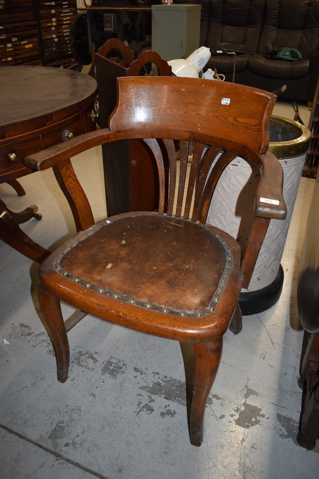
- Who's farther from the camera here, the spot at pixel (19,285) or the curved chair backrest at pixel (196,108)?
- It's the spot at pixel (19,285).
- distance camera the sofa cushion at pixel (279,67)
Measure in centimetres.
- Roughly 438.2 centimetres.
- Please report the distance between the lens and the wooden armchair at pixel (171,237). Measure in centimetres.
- About 144.8 centimetres.
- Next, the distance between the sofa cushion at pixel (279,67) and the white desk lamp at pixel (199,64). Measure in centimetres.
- Roughly 229.9 centimetres in a straight line.
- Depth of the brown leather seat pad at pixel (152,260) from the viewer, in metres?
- 1.356 metres or so.
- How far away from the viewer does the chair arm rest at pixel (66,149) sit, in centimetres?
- Looks like 133.4 centimetres.
